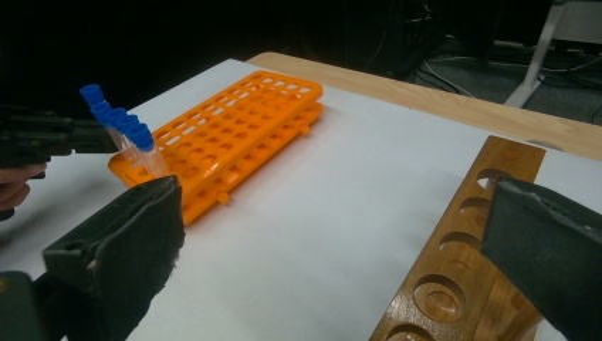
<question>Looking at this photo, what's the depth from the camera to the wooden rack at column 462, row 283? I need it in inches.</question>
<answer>It's about 5.7 in away.</answer>
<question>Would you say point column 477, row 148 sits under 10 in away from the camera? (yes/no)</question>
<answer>no</answer>
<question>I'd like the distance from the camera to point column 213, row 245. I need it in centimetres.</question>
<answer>About 29.1 cm.</answer>
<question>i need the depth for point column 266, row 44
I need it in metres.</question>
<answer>That's 1.592 m.</answer>
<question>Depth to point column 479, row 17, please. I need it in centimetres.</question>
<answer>Somewhere near 148.6 cm.</answer>
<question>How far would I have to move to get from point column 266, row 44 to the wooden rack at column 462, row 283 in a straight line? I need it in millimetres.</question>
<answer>approx 1627 mm</answer>
